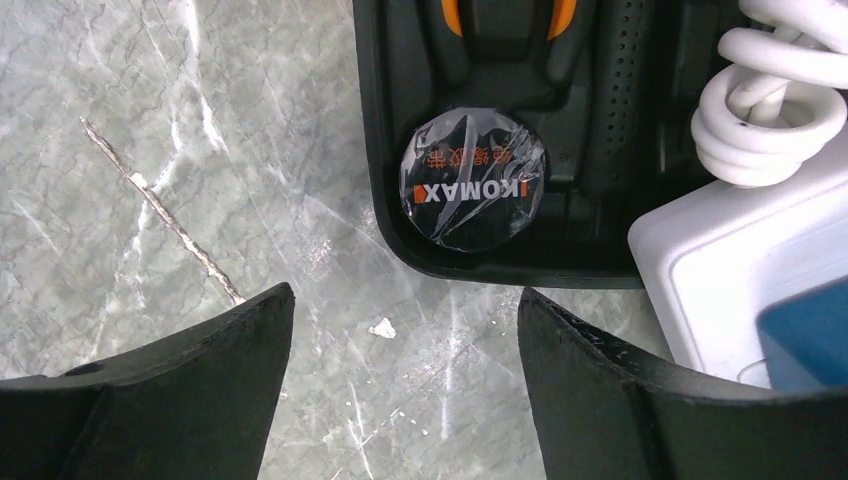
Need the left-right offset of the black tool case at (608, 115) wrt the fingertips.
73 mm right to line up with the black tool case at (608, 115).
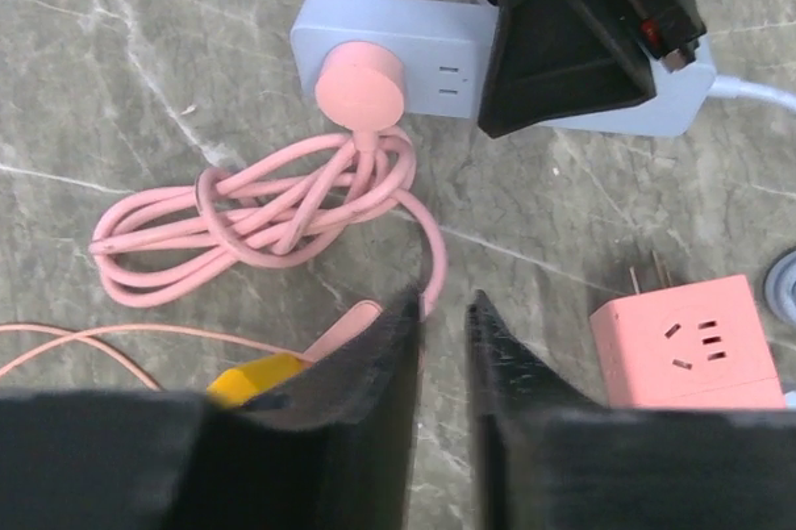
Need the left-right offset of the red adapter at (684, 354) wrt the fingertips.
93 mm right to line up with the red adapter at (684, 354).
